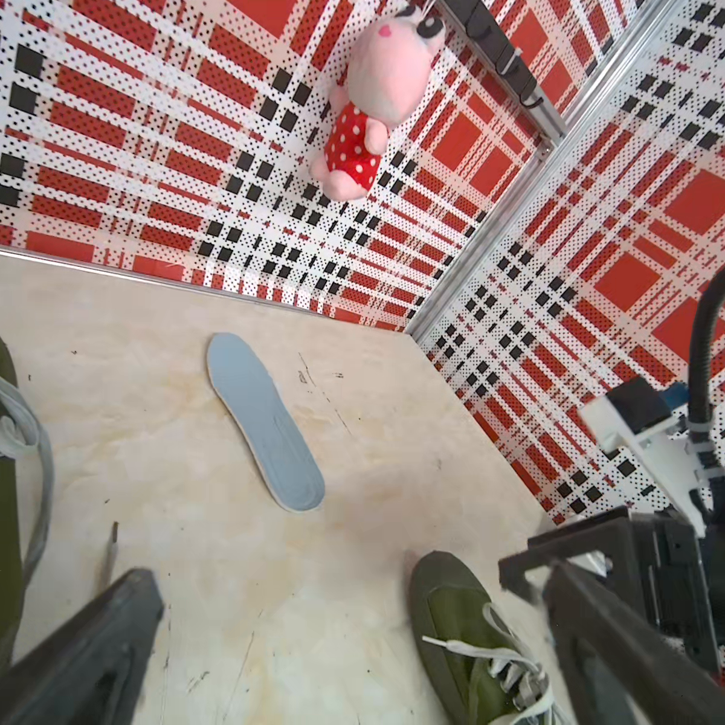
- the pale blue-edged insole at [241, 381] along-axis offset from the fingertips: 348 mm
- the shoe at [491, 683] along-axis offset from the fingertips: 111 mm
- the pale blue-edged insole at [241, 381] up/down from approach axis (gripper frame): 147 mm down
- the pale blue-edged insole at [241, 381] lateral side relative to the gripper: left
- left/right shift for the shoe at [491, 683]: 108 mm to the right
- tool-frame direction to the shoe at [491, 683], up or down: down
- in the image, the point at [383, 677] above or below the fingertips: below
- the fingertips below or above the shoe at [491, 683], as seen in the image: above
